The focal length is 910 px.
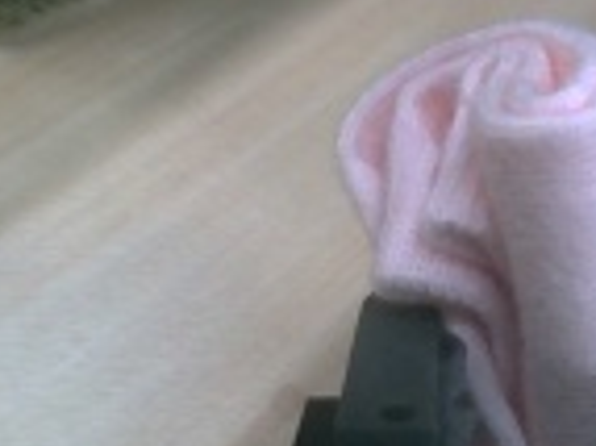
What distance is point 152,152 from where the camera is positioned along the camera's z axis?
0.521 ft

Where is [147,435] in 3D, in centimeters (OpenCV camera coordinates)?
(-2.1, 3.1, 13.3)

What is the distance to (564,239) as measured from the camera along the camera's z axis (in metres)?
0.08

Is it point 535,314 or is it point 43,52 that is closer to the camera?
point 535,314

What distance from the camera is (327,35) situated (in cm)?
18.7

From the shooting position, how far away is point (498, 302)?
0.09m

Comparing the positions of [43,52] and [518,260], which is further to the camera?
[43,52]

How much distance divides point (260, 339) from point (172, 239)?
0.02 meters

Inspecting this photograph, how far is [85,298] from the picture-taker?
0.464ft

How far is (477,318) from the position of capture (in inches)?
3.50

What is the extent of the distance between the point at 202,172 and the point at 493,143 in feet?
0.28

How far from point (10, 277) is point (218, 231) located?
3.3 cm

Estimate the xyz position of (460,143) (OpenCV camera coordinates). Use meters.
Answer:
(0.016, -0.008, 0.089)

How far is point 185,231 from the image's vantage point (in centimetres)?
15.3

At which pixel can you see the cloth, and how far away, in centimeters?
(518, 268), 8.4 centimeters

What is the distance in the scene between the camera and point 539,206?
8.1cm

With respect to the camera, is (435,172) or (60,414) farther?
(60,414)

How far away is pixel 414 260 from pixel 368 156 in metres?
0.01
